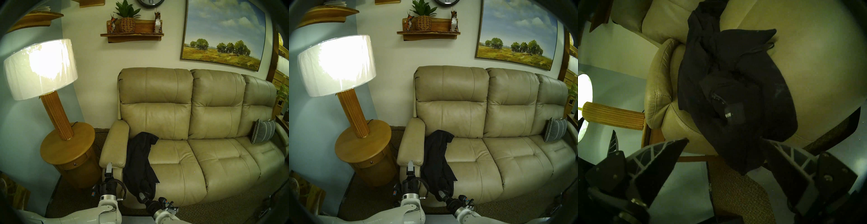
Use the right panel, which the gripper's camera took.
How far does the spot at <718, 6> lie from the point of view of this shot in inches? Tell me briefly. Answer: The depth is 14.2 in.
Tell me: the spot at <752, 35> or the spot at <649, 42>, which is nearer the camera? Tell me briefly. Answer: Should be the spot at <752, 35>.
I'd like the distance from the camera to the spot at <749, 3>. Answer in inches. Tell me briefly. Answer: Its depth is about 8.9 in.
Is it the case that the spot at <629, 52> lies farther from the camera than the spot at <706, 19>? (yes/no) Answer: yes
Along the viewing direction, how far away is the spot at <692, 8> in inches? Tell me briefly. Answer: It's about 15.7 in away.
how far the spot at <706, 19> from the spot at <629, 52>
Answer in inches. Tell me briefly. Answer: Close to 46.5 in.
